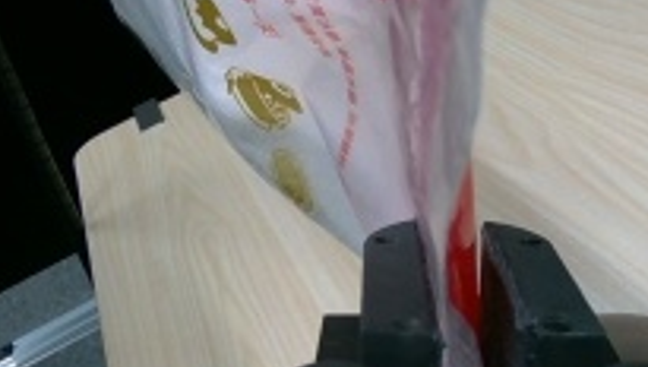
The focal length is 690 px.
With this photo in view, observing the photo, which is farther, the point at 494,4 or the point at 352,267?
the point at 494,4

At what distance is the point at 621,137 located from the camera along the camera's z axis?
1.129ft

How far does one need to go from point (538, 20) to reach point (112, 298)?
1.069 feet

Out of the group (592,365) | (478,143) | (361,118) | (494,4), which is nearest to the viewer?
(592,365)

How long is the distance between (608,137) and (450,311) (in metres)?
0.287

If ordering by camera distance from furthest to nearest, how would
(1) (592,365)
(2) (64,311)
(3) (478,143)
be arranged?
(2) (64,311) > (3) (478,143) > (1) (592,365)

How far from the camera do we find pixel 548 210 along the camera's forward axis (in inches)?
12.68

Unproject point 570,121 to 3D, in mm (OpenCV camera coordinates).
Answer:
(135, -34, 368)

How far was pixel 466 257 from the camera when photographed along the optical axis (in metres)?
0.094

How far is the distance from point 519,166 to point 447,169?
0.922ft

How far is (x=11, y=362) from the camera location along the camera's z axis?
1.391 meters

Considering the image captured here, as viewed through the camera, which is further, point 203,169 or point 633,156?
point 203,169

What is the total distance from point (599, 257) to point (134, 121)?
1.310ft

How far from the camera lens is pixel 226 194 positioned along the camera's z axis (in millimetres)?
438

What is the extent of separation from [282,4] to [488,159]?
0.837 ft

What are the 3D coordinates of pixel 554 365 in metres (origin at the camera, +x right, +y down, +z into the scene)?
(0.026, 0.020, 0.073)

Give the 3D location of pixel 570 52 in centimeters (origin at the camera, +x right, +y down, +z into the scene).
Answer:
(15.4, -8.2, 42.1)

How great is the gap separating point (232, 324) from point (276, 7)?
0.234 metres

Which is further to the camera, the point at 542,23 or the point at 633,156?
the point at 542,23

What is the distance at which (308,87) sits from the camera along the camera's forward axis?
144 millimetres

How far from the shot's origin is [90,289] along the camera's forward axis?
4.828 feet

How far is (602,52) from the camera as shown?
1.342ft

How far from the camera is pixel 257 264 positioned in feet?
1.222
